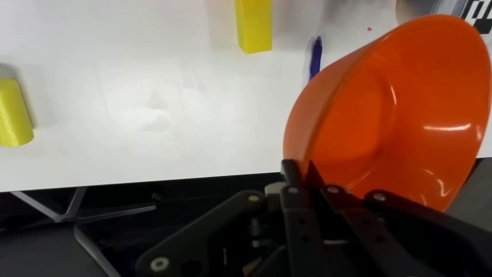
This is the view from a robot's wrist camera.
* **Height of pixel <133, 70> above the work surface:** 0cm
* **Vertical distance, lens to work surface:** 31cm
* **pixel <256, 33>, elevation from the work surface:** 3cm
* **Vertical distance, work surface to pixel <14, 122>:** 3cm
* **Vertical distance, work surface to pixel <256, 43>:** 3cm
